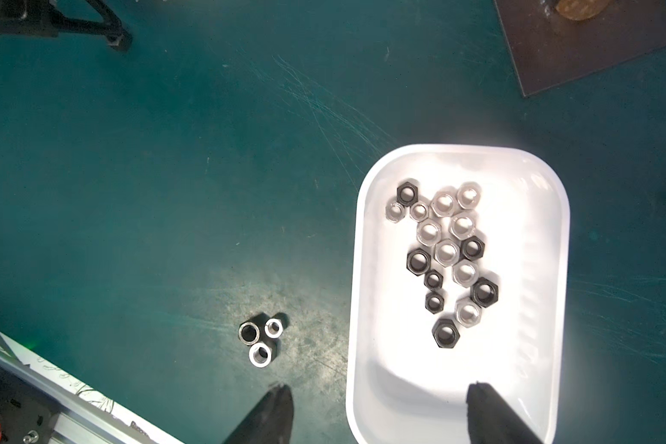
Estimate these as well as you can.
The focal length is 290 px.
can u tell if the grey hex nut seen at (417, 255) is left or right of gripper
right
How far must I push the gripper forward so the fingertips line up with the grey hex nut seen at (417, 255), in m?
0.195 m
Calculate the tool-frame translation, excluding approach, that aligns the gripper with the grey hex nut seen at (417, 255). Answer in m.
0.044 m to the right / 0.046 m down
